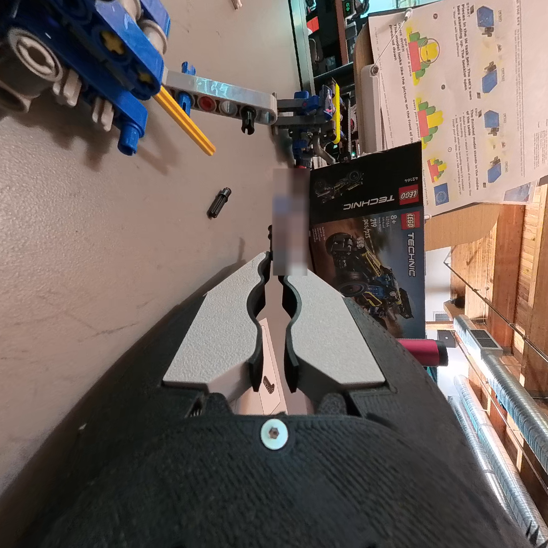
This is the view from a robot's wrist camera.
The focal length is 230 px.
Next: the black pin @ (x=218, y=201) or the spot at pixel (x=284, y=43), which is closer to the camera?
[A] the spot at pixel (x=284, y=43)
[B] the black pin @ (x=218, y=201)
B
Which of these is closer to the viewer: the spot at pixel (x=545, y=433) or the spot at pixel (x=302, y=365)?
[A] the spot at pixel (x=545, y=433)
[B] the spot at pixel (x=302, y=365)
B
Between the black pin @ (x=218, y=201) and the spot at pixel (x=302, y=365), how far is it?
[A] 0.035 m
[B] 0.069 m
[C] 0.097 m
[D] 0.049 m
C
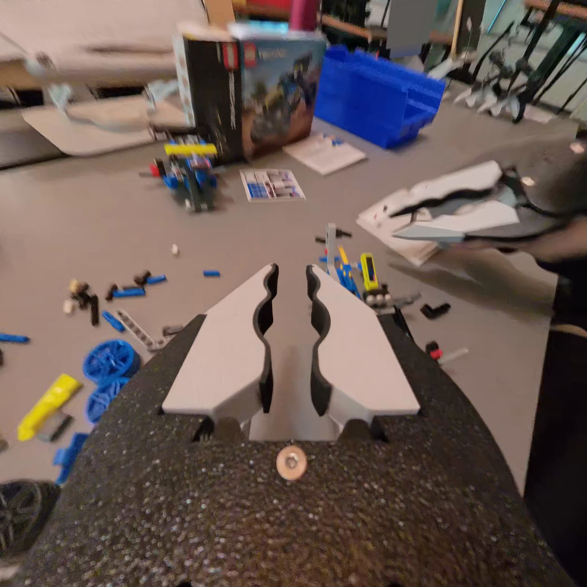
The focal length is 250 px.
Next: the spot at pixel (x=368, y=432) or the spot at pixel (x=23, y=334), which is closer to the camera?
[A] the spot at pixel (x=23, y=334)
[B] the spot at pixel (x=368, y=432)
B
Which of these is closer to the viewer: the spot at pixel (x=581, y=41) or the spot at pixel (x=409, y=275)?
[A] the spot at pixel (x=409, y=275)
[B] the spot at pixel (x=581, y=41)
A
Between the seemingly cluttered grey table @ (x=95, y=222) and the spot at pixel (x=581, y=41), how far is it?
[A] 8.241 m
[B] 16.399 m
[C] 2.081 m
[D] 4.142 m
D
